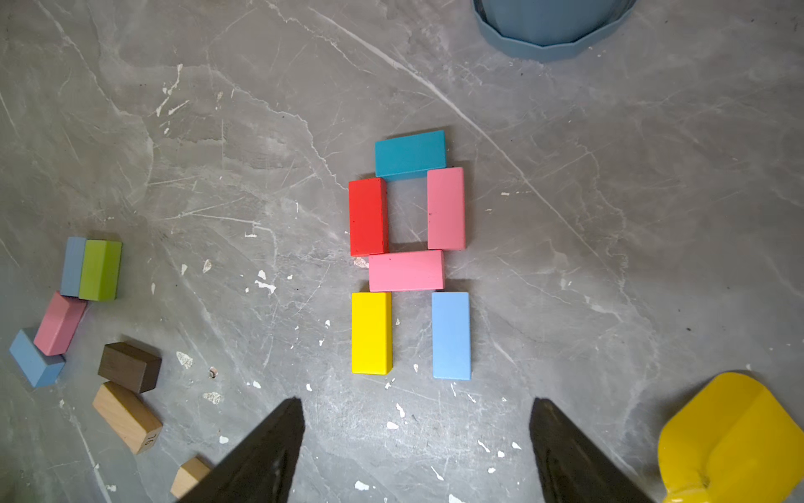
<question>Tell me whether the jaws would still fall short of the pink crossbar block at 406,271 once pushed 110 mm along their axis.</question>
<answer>yes</answer>
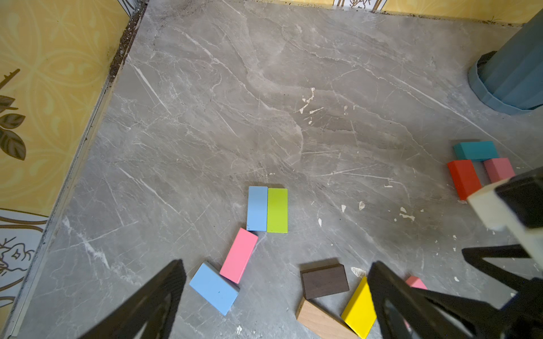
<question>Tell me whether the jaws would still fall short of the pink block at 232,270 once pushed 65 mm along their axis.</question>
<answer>yes</answer>
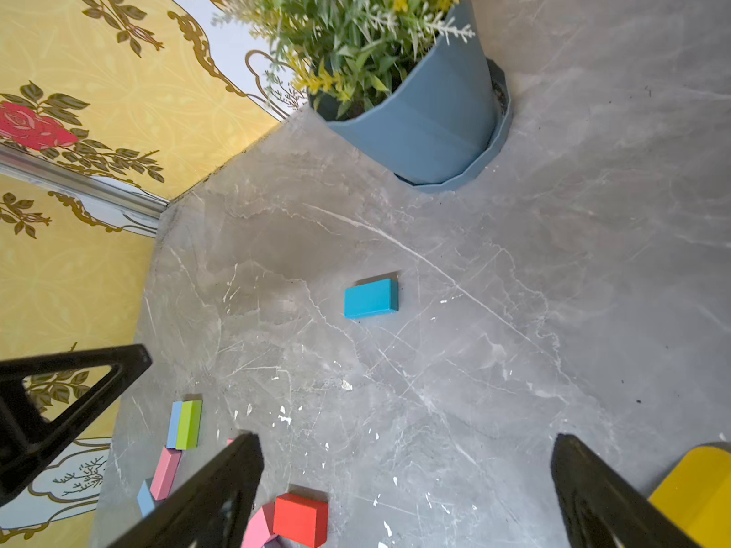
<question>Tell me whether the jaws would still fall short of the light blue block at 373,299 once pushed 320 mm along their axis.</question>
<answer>no</answer>
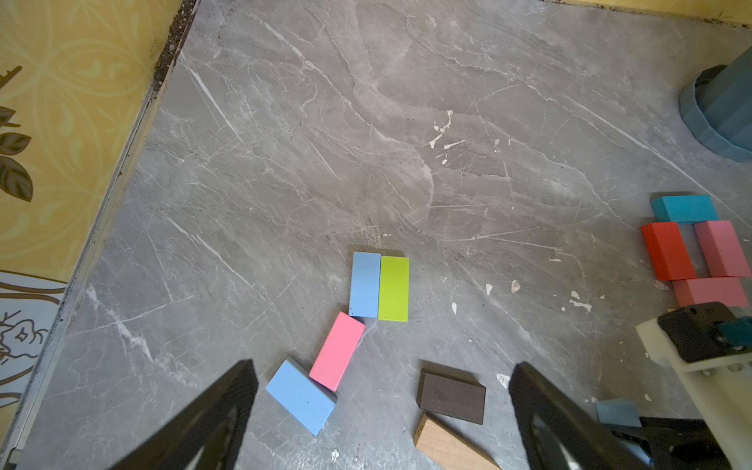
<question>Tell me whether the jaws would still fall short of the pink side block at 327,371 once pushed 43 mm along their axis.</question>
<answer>yes</answer>
